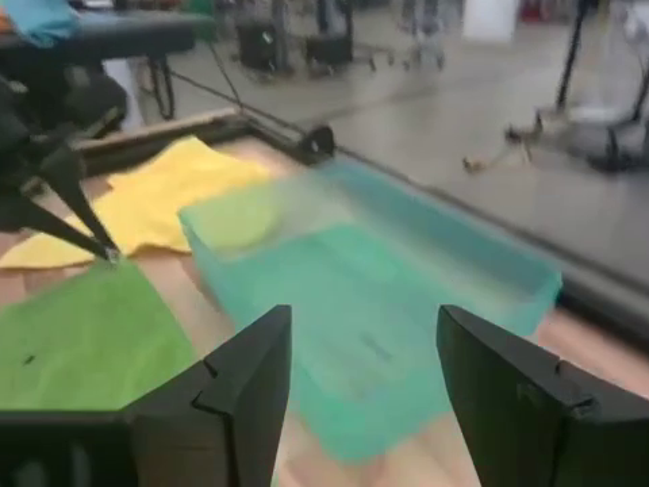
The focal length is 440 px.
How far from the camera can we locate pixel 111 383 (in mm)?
297

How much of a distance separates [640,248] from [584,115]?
163.0 centimetres

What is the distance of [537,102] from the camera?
3717mm

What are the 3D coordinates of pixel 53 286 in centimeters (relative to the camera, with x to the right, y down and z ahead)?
(-24.8, 3.9, 39.7)

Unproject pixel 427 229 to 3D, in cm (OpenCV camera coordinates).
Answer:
(9.3, -1.3, 39.7)

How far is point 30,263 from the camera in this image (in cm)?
43.0

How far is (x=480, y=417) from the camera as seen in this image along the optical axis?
0.273 feet

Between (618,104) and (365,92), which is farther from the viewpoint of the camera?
(365,92)

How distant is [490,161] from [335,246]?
8.838 ft

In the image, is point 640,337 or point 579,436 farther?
point 640,337

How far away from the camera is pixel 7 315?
1.164 ft

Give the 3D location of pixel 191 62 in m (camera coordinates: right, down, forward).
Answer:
(-1.523, -2.062, 5.005)

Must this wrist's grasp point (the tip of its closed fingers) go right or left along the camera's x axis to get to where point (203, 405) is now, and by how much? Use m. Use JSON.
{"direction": "left", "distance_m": 0.026}

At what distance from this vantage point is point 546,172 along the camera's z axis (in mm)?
2695

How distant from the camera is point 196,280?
401mm

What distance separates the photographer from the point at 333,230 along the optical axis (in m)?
0.467

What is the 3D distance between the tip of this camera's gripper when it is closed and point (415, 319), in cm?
25.1

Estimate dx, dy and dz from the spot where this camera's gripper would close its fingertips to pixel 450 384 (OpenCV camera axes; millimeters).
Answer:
(18, 12, -12)

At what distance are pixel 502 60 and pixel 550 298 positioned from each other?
5.218 metres

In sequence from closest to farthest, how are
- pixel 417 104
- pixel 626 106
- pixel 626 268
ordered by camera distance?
pixel 626 268 → pixel 626 106 → pixel 417 104

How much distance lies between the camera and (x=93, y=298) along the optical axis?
0.367 metres

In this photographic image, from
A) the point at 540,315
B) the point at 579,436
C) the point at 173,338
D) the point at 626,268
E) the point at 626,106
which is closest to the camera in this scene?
the point at 579,436

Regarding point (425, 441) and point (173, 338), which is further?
point (173, 338)

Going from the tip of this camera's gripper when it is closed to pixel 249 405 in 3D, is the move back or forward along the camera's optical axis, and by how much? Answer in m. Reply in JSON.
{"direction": "back", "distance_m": 0.044}

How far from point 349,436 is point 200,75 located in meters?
5.050

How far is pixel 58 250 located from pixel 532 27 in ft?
19.384

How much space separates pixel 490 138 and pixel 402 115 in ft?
2.683
